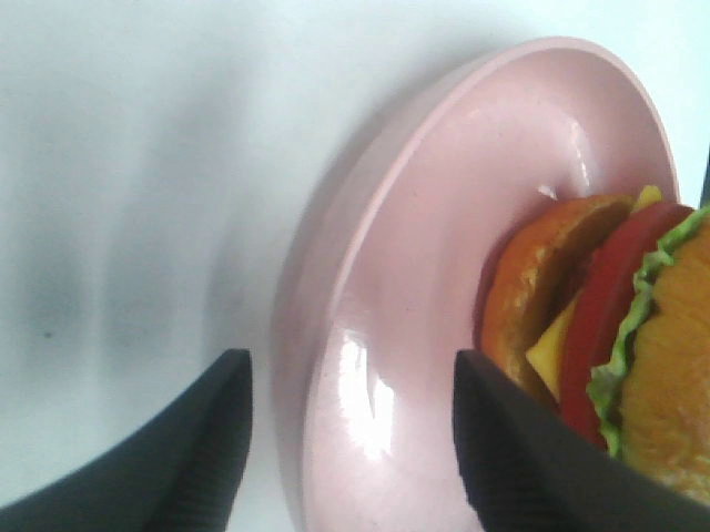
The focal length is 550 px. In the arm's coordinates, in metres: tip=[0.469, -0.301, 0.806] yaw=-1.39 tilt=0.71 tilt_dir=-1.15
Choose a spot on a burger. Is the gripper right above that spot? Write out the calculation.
Burger: pixel (597, 310)
Where the gripper would land: (255, 334)
Error right in the image ≈ 0.086 m
Error up in the image ≈ 0.003 m
Image right, in the arm's axes = (cos(yaw), sin(yaw)) = (cos(-1.39), sin(-1.39)) = (0.180, -0.984)
Image up, in the arm's axes = (-sin(yaw), cos(yaw)) = (0.984, 0.180)
Move = error right · image right + error up · image up = 0.086 · (0.180, -0.984) + 0.003 · (0.984, 0.180) = (0.018, -0.084) m
Target = tip + move = (0.469, -0.301) + (0.018, -0.084) = (0.487, -0.385) m
Distance to move = √(0.018² + (-0.084)²) = 0.086 m
Lined up (within 0.02 m)? 0.086 ≥ 0.02, so no
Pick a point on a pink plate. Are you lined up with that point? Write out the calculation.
Pink plate: pixel (546, 121)
Where the gripper would land: (255, 334)
Error right in the image ≈ 0.117 m
Error up in the image ≈ 0.058 m
Image right, in the arm's axes = (cos(yaw), sin(yaw)) = (cos(-1.39), sin(-1.39)) = (0.180, -0.984)
Image up, in the arm's axes = (-sin(yaw), cos(yaw)) = (0.984, 0.180)
Move = error right · image right + error up · image up = 0.117 · (0.180, -0.984) + 0.058 · (0.984, 0.180) = (0.078, -0.105) m
Target = tip + move = (0.469, -0.301) + (0.078, -0.105) = (0.547, -0.406) m
Distance to move = √(0.078² + (-0.105)²) = 0.131 m
Lined up (within 0.02 m)? 0.131 ≥ 0.02, so no
